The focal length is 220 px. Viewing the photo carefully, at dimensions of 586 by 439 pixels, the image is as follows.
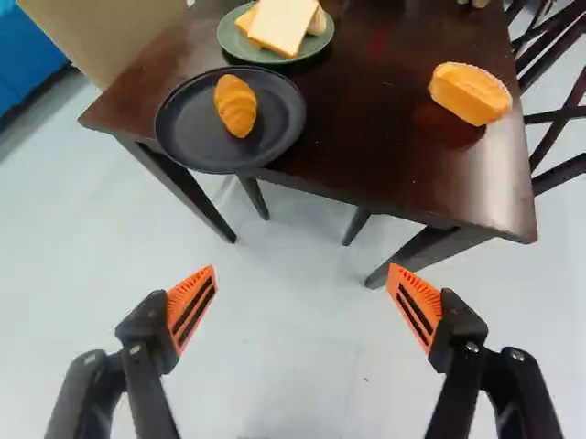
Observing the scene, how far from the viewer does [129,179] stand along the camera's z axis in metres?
1.213

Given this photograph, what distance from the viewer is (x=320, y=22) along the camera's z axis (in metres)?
0.445

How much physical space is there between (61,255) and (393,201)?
4.971 feet

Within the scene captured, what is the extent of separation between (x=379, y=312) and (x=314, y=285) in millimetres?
291

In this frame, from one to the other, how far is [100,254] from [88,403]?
1.311 meters

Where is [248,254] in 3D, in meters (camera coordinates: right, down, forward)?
(-0.248, 0.121, 1.025)

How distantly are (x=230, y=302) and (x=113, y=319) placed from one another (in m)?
0.509

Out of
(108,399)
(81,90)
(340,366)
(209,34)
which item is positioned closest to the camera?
(108,399)

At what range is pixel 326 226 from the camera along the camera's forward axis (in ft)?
3.516

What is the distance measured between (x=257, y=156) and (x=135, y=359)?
30.2 cm

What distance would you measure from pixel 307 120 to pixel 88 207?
138.7cm

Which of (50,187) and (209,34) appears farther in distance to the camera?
(50,187)

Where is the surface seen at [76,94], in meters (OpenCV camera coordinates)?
(-1.643, -0.980, 1.534)

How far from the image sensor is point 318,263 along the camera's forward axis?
1001mm

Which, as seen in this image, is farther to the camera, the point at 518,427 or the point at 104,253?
the point at 104,253

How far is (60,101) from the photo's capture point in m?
1.508

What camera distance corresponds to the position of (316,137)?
0.368m

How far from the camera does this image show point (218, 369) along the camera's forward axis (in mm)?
851

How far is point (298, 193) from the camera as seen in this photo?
1149 mm

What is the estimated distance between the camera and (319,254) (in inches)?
40.08

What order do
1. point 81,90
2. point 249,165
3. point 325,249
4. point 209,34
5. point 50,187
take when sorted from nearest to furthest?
1. point 249,165
2. point 209,34
3. point 325,249
4. point 50,187
5. point 81,90

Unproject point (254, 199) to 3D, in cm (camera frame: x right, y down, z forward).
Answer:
(-19.1, -11.7, 88.0)

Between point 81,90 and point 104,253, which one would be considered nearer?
point 104,253
